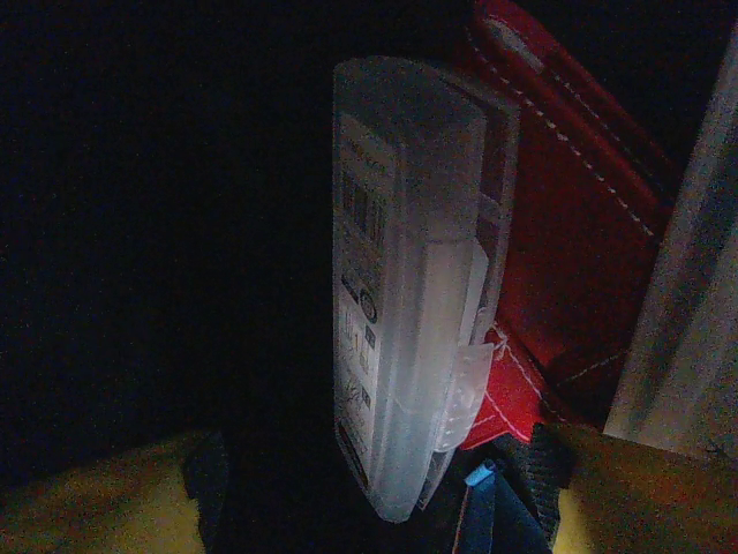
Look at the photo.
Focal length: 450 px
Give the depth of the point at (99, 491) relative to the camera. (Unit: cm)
roughly 7.1 centimetres

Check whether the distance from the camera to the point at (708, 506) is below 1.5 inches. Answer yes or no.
no

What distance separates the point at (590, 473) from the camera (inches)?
roughly 2.7 inches

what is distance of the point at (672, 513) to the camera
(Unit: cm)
roughly 5.9 centimetres

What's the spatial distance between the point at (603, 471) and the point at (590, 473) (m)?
roughly 0.002 metres

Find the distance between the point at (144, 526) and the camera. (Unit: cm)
roughly 6.2 centimetres

